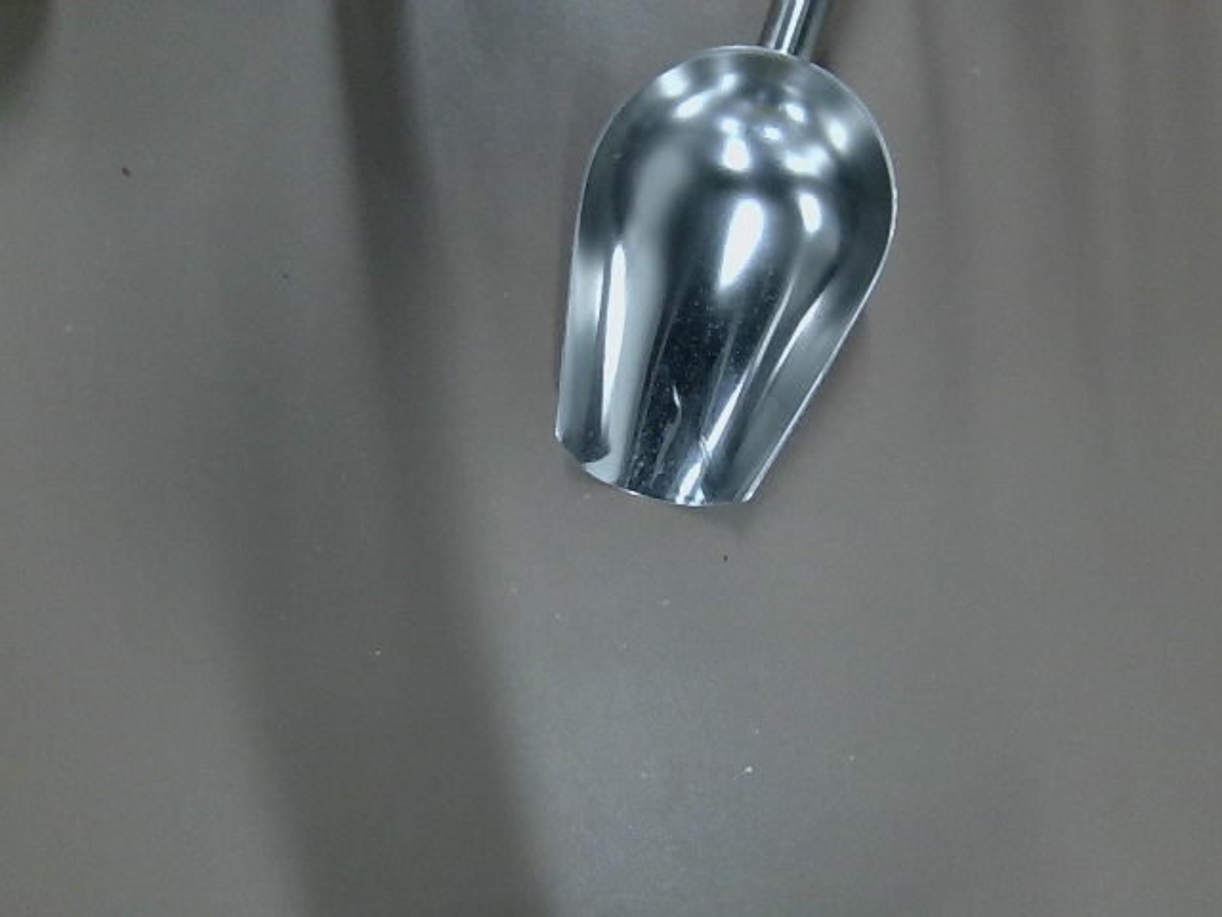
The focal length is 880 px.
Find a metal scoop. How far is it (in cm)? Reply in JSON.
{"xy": [724, 285], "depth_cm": 29.0}
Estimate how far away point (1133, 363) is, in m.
0.320
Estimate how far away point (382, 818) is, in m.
0.326
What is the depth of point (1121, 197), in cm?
31.5
